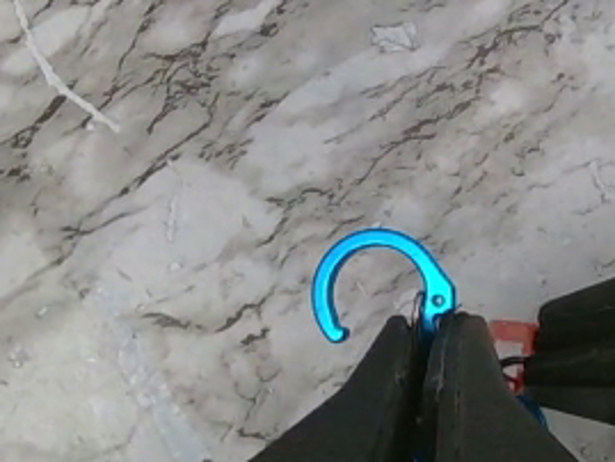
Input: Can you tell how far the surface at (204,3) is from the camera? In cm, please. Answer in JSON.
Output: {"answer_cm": 23.3}
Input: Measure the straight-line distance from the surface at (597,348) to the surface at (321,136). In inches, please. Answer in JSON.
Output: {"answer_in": 4.7}
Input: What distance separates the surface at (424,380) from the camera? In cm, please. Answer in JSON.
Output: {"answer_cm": 11.4}
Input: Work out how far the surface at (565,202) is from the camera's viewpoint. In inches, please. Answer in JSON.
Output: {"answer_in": 8.8}
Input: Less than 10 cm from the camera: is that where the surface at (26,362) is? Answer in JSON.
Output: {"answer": false}
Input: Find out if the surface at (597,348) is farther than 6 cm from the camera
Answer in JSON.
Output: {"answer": true}
